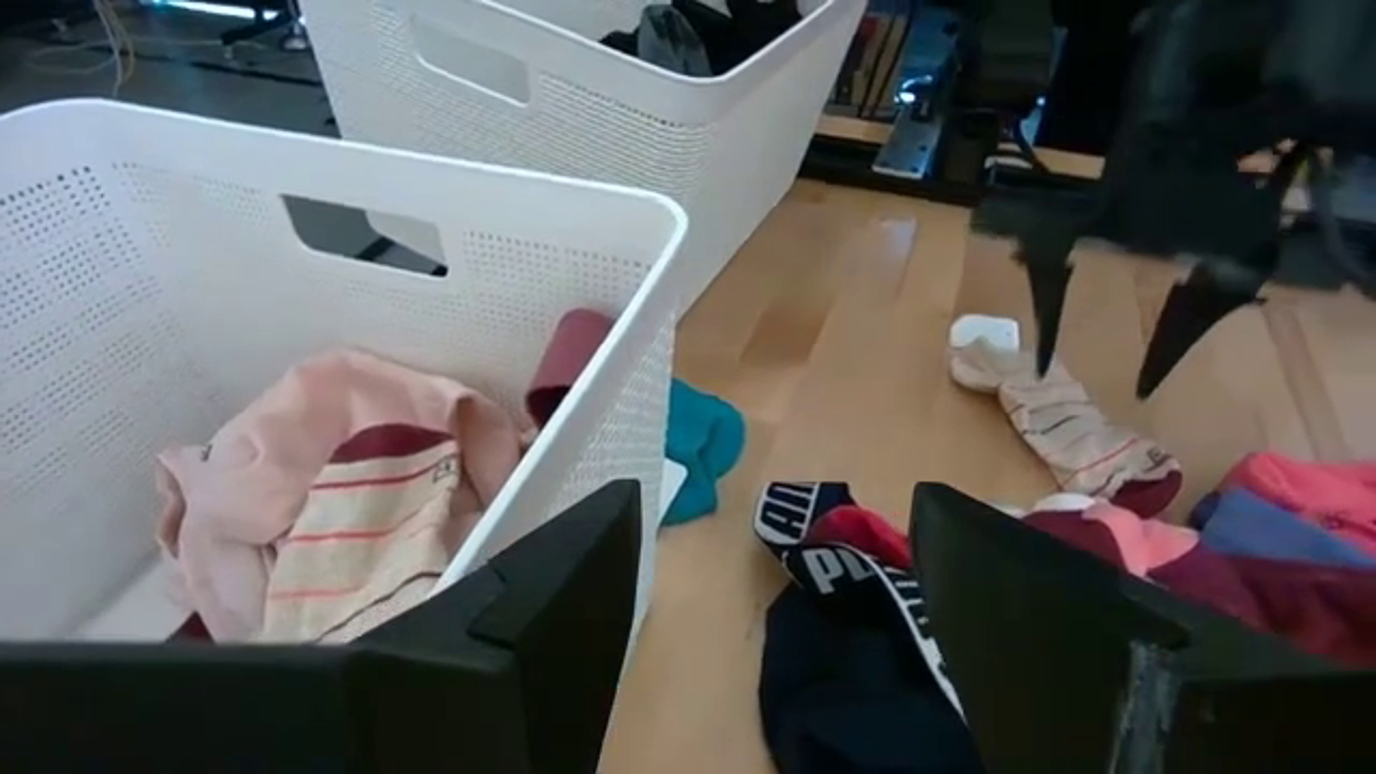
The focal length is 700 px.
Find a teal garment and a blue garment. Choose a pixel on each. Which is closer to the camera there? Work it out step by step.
Teal garment: pixel (704, 448), depth ≈ 40.9 cm
Blue garment: pixel (1250, 527), depth ≈ 36.0 cm
Compare the depths: 36.0 < 40.9
Closer to the camera: blue garment
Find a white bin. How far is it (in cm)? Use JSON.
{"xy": [168, 293], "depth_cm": 34.2}
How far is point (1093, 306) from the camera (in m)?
0.564
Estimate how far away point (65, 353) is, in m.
0.308
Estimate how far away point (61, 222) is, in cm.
29.7
